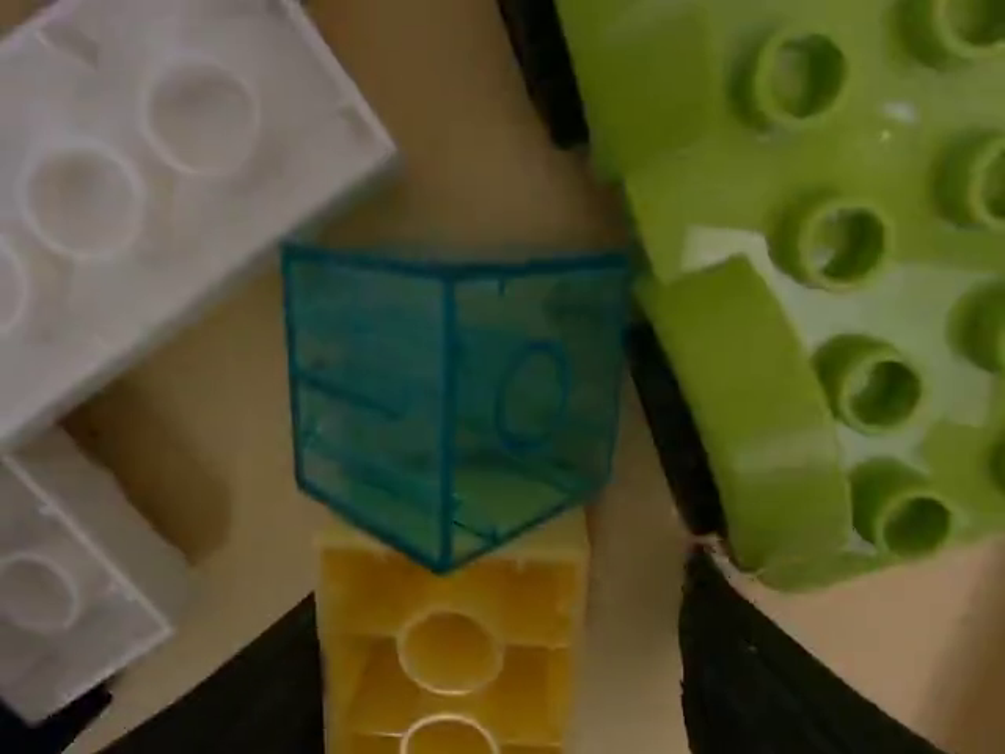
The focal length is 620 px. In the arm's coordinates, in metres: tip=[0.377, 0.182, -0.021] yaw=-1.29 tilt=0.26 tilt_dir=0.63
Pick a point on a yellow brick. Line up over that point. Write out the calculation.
Yellow brick: at (453, 658)
Where the gripper would land: (519, 605)
Offset right in the picture ≈ -0.007 m
Offset up in the picture ≈ 0.006 m (measured in the arm's xy plane; from this camera angle, the point appears below the landing spot)
Picture right, in the arm's axes = (cos(yaw), sin(yaw)) = (cos(-1.29), sin(-1.29)) = (0.277, -0.961)
Picture up, in the arm's axes = (-sin(yaw), cos(yaw)) = (0.961, 0.277)
Move = offset right * picture right + offset up * picture up = -0.007 * (0.277, -0.961) + 0.006 * (0.961, 0.277) = (0.004, 0.008) m
Target = tip + move = (0.377, 0.182) + (0.004, 0.008) = (0.381, 0.190) m
Distance to move = sqrt(0.004^2 + 0.008^2) = 0.009 m
Already lined up (within 0.02 m)? 0.009 < 0.02, so yes
